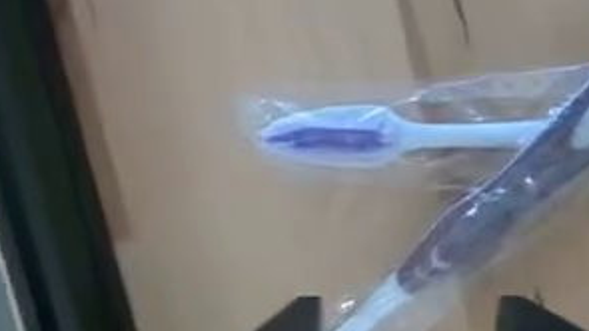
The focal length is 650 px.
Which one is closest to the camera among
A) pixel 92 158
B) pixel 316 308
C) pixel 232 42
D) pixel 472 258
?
pixel 316 308

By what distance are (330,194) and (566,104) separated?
58mm

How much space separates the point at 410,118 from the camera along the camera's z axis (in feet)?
0.470

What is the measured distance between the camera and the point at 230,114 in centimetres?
16.4

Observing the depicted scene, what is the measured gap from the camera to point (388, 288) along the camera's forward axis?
0.151 metres

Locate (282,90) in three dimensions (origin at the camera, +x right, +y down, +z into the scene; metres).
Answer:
(-0.002, -0.018, 0.157)

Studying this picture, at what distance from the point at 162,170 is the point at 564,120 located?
10.3 centimetres

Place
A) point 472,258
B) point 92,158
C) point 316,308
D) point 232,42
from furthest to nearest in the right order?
point 92,158
point 232,42
point 472,258
point 316,308

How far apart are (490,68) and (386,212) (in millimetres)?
40

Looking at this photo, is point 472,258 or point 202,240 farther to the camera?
point 202,240

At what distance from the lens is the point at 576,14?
12.7cm

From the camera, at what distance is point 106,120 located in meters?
0.181

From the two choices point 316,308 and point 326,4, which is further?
point 326,4

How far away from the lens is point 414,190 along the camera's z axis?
0.146 meters

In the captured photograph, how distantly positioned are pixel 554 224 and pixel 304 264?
0.061m

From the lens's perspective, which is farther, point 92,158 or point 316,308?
point 92,158

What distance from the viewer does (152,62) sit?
0.173 meters

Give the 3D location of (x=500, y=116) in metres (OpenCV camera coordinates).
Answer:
(0.044, -0.010, 0.134)

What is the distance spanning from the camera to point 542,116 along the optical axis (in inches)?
5.14

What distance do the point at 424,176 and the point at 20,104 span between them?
106 mm

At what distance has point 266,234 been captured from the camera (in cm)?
16.4

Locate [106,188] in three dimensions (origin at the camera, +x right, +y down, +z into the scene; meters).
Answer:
(-0.051, 0.007, 0.184)

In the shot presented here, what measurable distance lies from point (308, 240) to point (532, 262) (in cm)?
5.4
